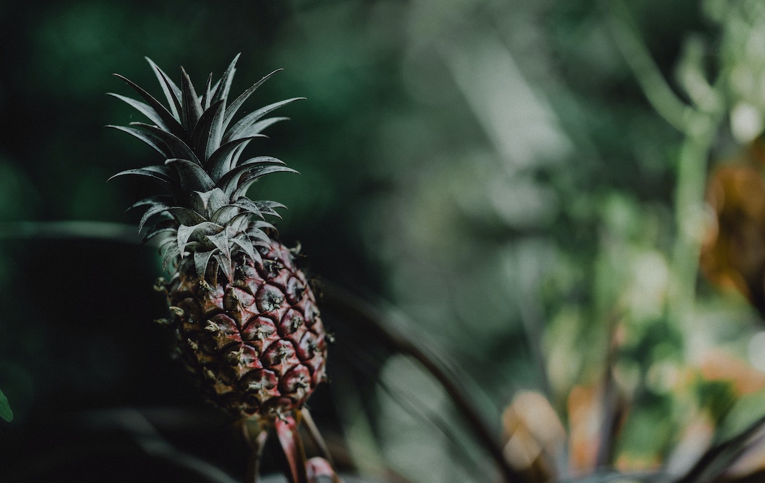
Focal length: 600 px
lens-to-pointed green leaf at <253, 119> distance: 363 millimetres
the pineapple at <225, 251> - width: 74 millimetres
width across the pineapple crown at <203, 171>: 107 millimetres
